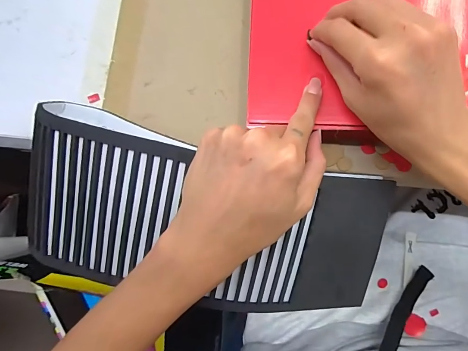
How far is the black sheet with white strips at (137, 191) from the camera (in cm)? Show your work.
Edges: (28, 179), (374, 262)
Real size ≈ 30.2 cm
Size in pixels = sqrt((374 - 28)^2 + (262 - 179)^2) = 356 px
Focal length ≈ 320 px
Distance = focal length * real size / size in pixels = 320 * 30.2 / 356 = 27.1 cm
